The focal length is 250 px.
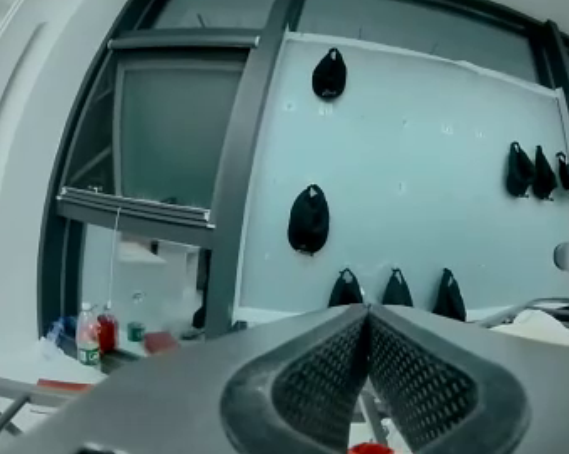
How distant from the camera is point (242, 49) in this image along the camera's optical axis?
977 mm

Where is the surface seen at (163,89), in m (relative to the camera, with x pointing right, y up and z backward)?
(-0.639, 0.647, -1.163)

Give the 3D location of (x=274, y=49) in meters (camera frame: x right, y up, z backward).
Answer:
(-0.082, 0.730, -0.921)

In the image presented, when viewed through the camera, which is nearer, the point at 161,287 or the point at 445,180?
the point at 445,180

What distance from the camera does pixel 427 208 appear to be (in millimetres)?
903

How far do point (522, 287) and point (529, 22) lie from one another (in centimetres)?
165.9

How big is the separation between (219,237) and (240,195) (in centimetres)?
16.2

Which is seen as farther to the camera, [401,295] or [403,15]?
[403,15]

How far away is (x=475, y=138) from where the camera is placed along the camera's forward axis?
0.868 meters

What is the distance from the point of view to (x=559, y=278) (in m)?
0.779

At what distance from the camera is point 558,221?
78.5cm

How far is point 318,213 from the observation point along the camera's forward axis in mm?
886

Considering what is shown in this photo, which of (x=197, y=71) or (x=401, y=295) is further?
(x=197, y=71)

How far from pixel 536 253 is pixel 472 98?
83.0 centimetres

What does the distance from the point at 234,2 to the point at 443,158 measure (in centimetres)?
145.4

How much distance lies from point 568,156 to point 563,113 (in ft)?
0.905

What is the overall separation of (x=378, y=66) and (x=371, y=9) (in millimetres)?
492

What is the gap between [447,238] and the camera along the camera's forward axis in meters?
0.887

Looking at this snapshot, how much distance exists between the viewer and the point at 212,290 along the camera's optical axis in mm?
904

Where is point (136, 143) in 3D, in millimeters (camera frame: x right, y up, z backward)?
(-755, 383, -1216)

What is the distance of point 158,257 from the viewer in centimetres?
120.3
